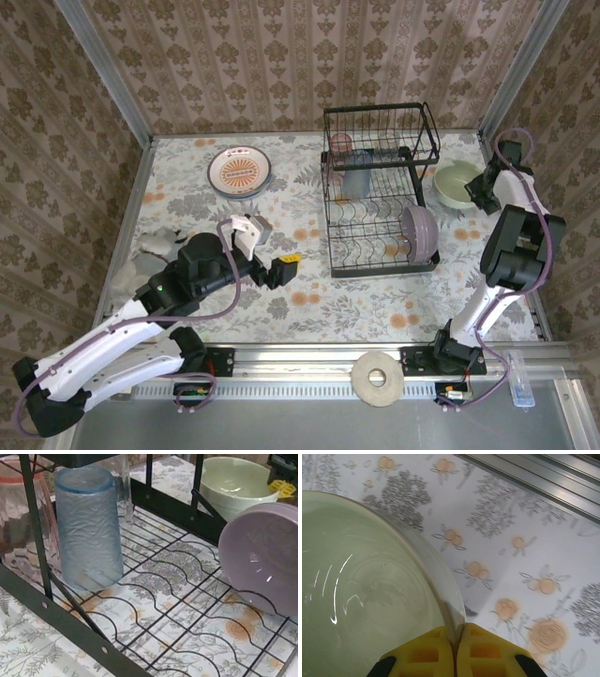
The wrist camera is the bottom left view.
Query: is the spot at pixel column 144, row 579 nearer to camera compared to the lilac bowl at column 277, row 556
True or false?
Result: false
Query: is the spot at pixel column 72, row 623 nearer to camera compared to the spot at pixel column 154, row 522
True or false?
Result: true
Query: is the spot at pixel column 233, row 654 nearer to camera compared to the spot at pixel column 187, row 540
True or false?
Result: true
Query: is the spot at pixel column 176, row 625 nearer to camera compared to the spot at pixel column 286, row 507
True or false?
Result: false
